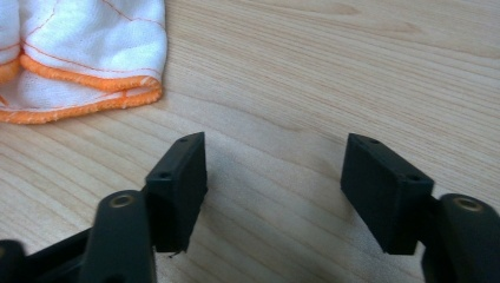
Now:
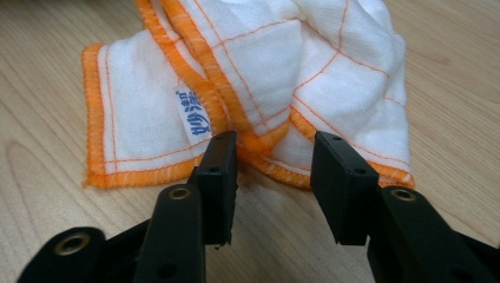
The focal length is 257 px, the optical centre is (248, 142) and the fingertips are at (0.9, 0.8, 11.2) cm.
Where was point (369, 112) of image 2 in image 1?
[94, 34]
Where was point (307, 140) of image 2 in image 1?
[45, 80]
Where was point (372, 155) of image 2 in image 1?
[118, 73]
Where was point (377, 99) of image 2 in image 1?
[110, 21]
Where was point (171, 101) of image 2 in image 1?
out of view
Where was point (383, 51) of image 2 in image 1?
out of view
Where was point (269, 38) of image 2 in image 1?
out of view
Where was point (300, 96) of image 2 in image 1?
[29, 40]
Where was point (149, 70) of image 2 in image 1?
out of view
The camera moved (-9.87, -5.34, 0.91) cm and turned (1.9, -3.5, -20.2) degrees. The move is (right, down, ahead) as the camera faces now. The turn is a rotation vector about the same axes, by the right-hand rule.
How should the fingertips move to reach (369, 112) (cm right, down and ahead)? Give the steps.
Same point in image 1: (94, 34)
Lens distortion: small
Without the rotation = (94, 34) rotated by (-1.9, 3.5, 20.2) degrees = (159, 5)
Parallax in x = 159 − 369 = -210 px
Pixels from centre = 159 − 248 = -89 px
Depth = (focal length × move right − pixels from centre × move ahead) / parallax = (257 × (-9.87) − (-89) × 0.91) / (-210) = (-2536.59 − (-80.99)) / (-210) = -2455.6 / (-210) = 11.7 cm
Right of the camera = (x − centre x) × depth / focal length = (369 − 248) × 11.7 / 257 = 5.5 cm
Down from the camera = (y − centre y) × depth / focal length = (112 − 142) × 11.7 / 257 = -1.4 cm
From the fingertips = (right, down, depth) − fingertips = (5.5, -1.4, 11.7) − (0.9, 0.8, 11.2) = (4.6, -2.2, 0.5) cm
If I closed now, would that point be between the fingertips? no
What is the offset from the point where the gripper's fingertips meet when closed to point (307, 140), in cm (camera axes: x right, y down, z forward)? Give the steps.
Same point in image 1: (45, 80)
Lens distortion: small
Without the rotation = (45, 80) rotated by (-1.9, 3.5, 20.2) degrees = (101, 31)
Parallax in x = 101 − 307 = -206 px
Pixels from centre = 101 − 248 = -147 px
Depth = (focal length × move right − pixels from centre × move ahead) / parallax = (257 × (-9.87) − (-147) × 0.91) / (-206) = (-2536.59 − (-133.77)) / (-206) = -2402.82 / (-206) = 11.7 cm
Right of the camera = (x − centre x) × depth / focal length = (307 − 248) × 11.7 / 257 = 2.7 cm
Down from the camera = (y − centre y) × depth / focal length = (140 − 142) × 11.7 / 257 = -0.1 cm
From the fingertips = (right, down, depth) − fingertips = (2.7, -0.1, 11.7) − (0.9, 0.8, 11.2) = (1.8, -0.9, 0.5) cm
If I closed now, would that point be between the fingertips? maybe
